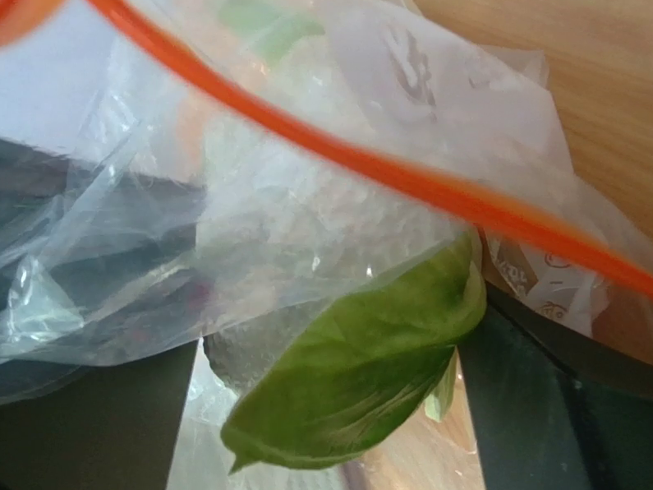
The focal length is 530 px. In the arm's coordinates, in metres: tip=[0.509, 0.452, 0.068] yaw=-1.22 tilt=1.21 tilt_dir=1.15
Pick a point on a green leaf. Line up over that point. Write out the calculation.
Green leaf: pixel (370, 365)
Where the gripper would land: (448, 262)
Offset right in the image ≈ 0.044 m (as if seen from straight overhead; perspective puts the point's pixel left of the landing spot)
Offset up in the image ≈ -0.004 m
Image right, in the arm's axes = (cos(yaw), sin(yaw)) = (cos(-1.22), sin(-1.22)) = (0.344, -0.939)
Image up, in the arm's axes = (-sin(yaw), cos(yaw)) = (0.939, 0.344)
Move = offset right × image right + offset up × image up = 0.044 × (0.344, -0.939) + (-0.004) × (0.939, 0.344) = (0.011, -0.043) m
New position = tip + move = (0.509, 0.452) + (0.011, -0.043) = (0.520, 0.409) m
Length of the move = √(0.011² + (-0.043)²) = 0.044 m
Lined up to begin with (within 0.02 m)? 0.044 ≥ 0.02, so no
